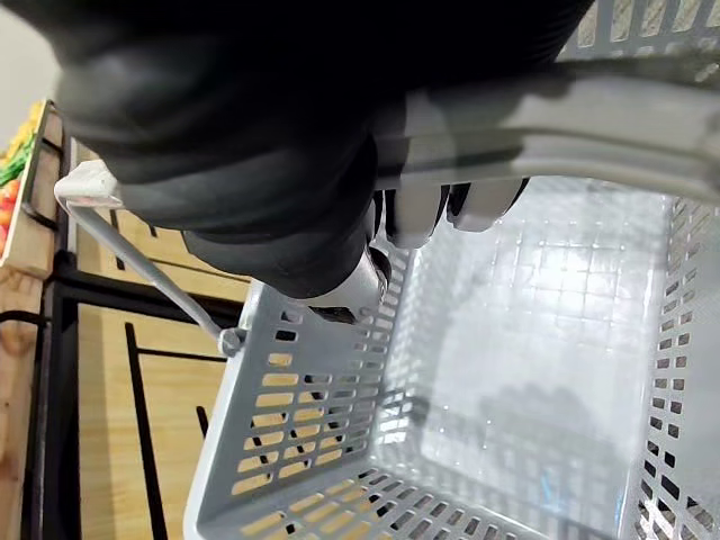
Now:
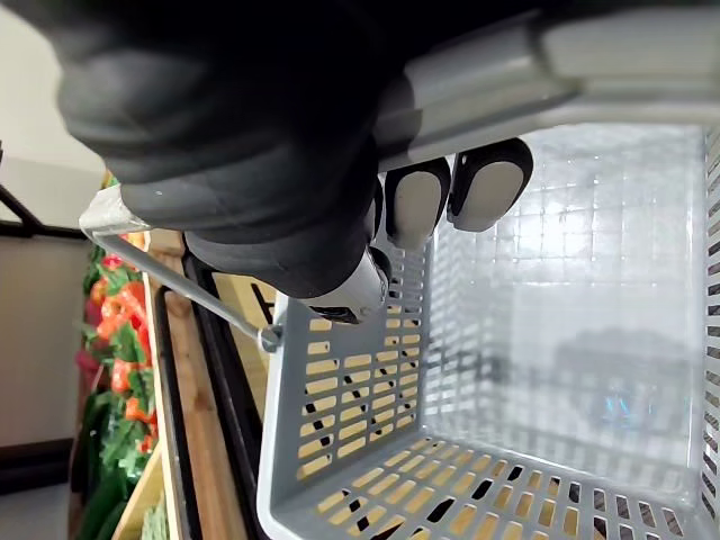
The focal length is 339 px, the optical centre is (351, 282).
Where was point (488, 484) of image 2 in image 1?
out of view
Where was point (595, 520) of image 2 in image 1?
out of view
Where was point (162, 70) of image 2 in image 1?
on the gripper
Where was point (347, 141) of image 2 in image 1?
on the gripper
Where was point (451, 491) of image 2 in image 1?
out of view
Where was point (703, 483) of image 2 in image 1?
out of view
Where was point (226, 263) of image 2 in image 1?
on the gripper
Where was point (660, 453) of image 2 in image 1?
out of view
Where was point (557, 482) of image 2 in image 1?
out of view
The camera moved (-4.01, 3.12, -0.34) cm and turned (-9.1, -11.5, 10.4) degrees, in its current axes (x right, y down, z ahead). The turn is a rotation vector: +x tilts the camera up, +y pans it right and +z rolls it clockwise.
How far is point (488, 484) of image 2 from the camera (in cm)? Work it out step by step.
In image 1: out of view, so can't triangulate
Depth by eye ≈ 26.8 cm
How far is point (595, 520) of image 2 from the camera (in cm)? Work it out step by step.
In image 1: out of view, so can't triangulate
Depth by eye ≈ 22.5 cm
